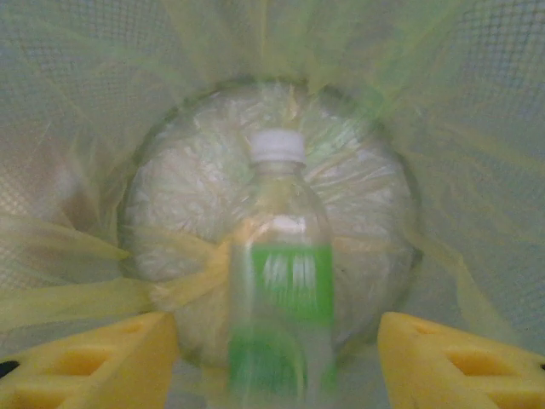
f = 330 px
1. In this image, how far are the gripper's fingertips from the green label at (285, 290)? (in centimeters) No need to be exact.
4
